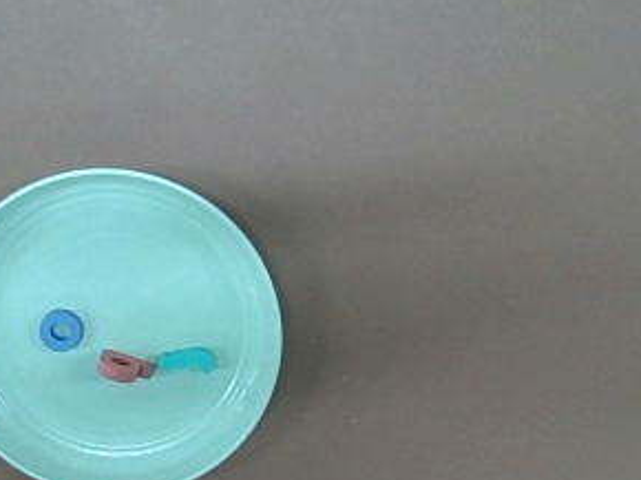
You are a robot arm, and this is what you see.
Question: If I'm looking through this camera, how far away is the spot at pixel <562, 153>?
[A] 274 mm [B] 145 mm [C] 517 mm [D] 77 mm
Answer: C

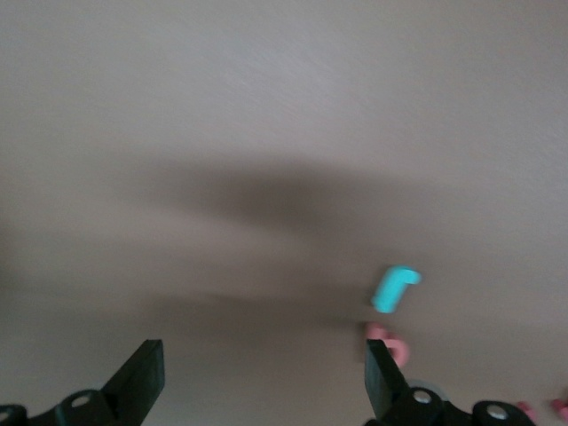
Question: If I'm looking through this camera, how far away is the spot at pixel <497, 177>?
[A] 106 mm [B] 55 mm [C] 207 mm [D] 28 mm
Answer: C

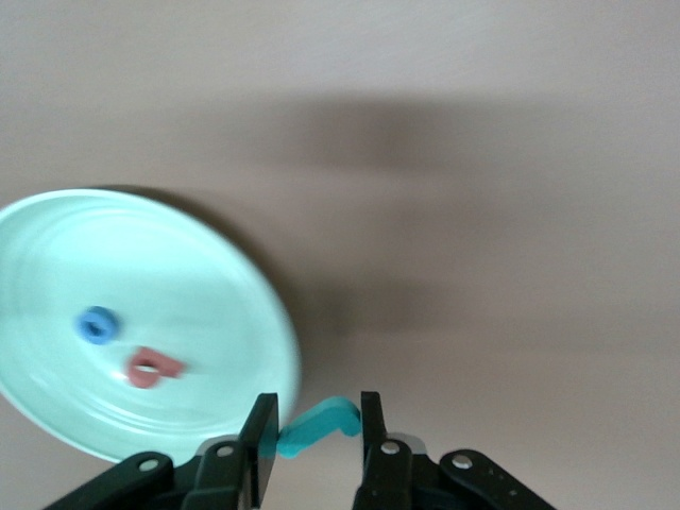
Question: If I'm looking through this camera, how far away is the spot at pixel <358, 360>?
[A] 263 mm [B] 29 mm [C] 127 mm [D] 61 mm
Answer: A

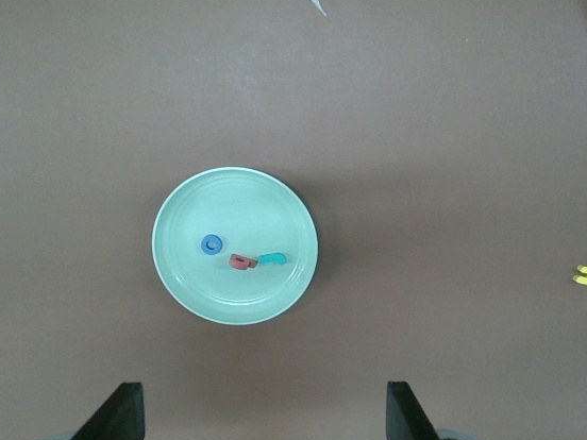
Question: If I'm looking through this camera, how far away is the spot at pixel <13, 184>?
[A] 1505 mm [B] 865 mm [C] 498 mm [D] 286 mm
Answer: C

